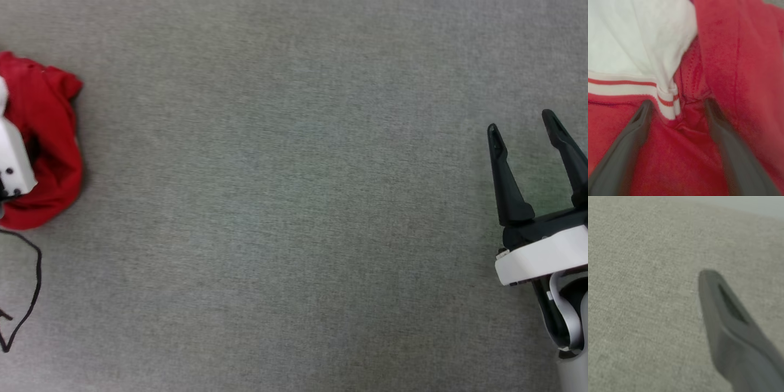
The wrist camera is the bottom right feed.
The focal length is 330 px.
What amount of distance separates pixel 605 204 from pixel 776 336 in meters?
0.187

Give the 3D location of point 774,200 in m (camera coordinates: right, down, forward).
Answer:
(0.121, -0.130, 0.467)

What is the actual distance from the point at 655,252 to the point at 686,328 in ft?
0.234

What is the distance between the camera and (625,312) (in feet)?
0.610

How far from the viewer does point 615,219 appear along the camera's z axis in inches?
10.37

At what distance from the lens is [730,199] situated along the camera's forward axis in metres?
0.480

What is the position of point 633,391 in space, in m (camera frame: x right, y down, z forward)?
(-0.025, 0.044, 0.153)

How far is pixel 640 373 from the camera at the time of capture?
160 millimetres

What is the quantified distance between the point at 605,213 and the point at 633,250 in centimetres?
6.4

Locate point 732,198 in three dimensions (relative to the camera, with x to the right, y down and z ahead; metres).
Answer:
(0.067, -0.139, 0.478)

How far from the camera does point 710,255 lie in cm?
23.6

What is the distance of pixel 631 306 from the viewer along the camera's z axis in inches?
7.46

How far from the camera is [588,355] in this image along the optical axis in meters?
0.163

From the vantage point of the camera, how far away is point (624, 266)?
215 millimetres

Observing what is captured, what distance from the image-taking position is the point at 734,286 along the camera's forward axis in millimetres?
212

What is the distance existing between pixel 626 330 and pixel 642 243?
83 millimetres
